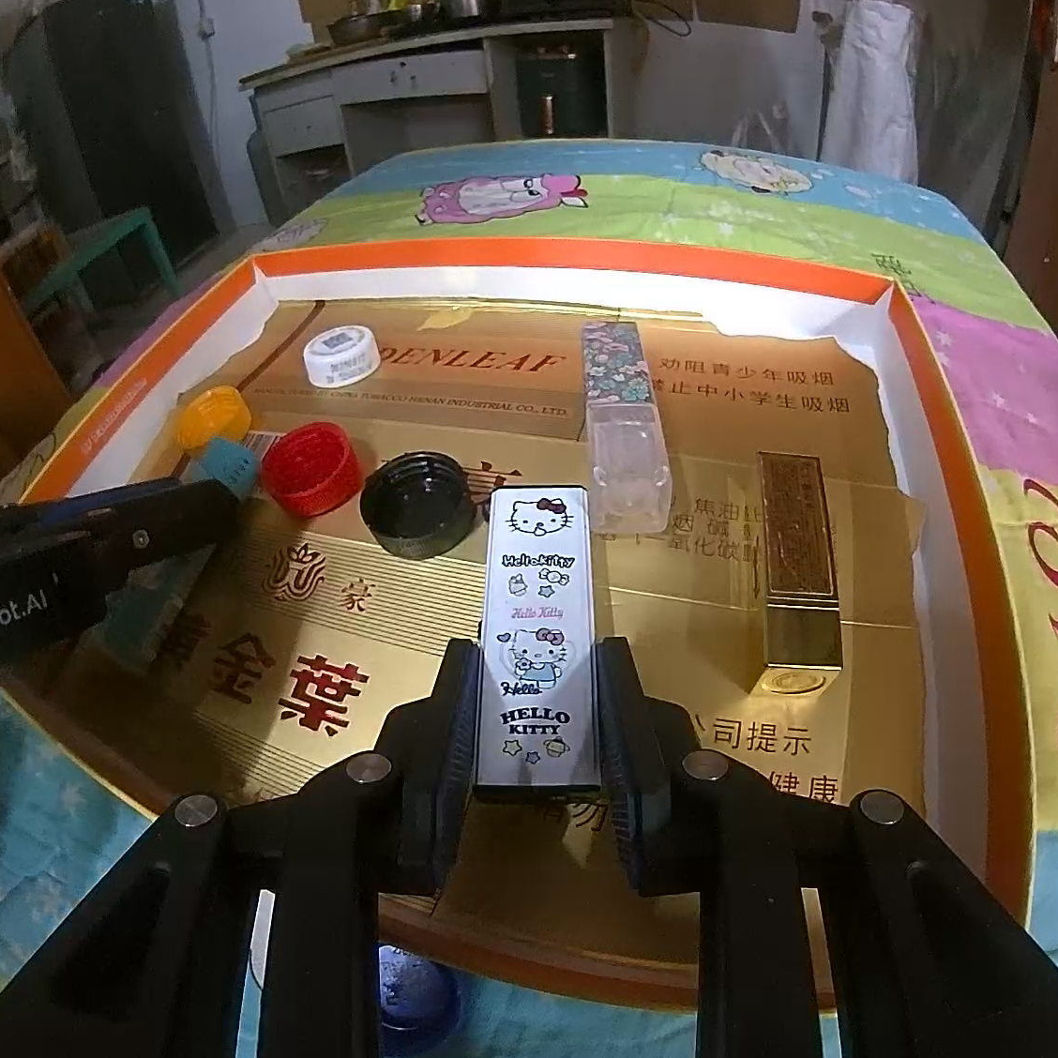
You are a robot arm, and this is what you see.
After spinning the image a full circle, would the gold box @ (799, 581) lie right or left of centre? Answer: right
Gust hitting the gold box @ (799, 581) on its centre-facing side: would it move right or left in the photo? Answer: right
